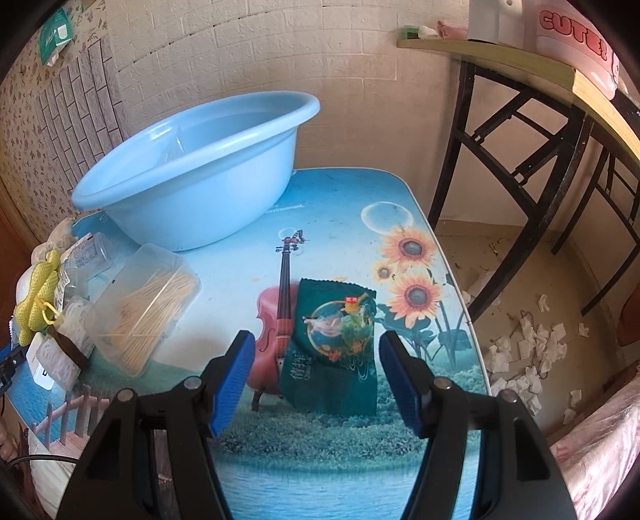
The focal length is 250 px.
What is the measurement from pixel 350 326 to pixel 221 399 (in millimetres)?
84

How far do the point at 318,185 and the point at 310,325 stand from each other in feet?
0.557

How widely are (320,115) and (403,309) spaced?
0.666 m

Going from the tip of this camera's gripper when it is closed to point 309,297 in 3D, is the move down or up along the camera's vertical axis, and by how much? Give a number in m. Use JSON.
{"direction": "up", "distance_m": 0.020}

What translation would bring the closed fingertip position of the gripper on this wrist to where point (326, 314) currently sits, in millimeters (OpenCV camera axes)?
(4, -11, 13)

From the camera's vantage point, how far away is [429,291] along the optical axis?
15.8 centimetres

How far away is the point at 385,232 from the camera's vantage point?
20.0 cm

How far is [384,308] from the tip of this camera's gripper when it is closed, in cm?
4.9

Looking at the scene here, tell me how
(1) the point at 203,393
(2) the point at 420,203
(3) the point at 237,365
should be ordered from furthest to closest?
1. (2) the point at 420,203
2. (3) the point at 237,365
3. (1) the point at 203,393

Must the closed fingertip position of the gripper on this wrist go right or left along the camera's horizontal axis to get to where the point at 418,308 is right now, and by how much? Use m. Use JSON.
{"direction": "right", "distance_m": 0.065}

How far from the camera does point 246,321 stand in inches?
5.98

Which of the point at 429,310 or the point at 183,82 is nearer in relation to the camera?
the point at 429,310

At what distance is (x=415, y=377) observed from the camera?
76 mm

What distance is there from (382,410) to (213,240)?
17.4cm

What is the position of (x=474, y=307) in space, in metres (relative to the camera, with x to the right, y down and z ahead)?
(0.382, 0.089, 0.504)

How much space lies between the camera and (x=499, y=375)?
0.563m

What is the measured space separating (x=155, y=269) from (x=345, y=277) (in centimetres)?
16.3

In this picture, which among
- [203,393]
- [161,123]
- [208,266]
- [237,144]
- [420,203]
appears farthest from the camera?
[420,203]

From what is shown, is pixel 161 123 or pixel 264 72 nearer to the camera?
pixel 161 123

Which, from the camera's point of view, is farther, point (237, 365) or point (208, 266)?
point (208, 266)

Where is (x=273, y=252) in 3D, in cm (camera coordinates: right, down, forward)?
(-3.4, -1.4, 19.2)

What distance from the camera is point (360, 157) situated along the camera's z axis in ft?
2.369

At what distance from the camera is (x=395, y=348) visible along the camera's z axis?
9.3cm

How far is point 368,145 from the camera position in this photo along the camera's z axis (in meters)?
0.686

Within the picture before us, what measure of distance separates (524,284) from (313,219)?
1.044 metres

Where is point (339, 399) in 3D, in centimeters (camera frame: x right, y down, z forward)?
(1.1, 6.5, 11.2)

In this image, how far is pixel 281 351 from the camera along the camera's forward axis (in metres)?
0.138
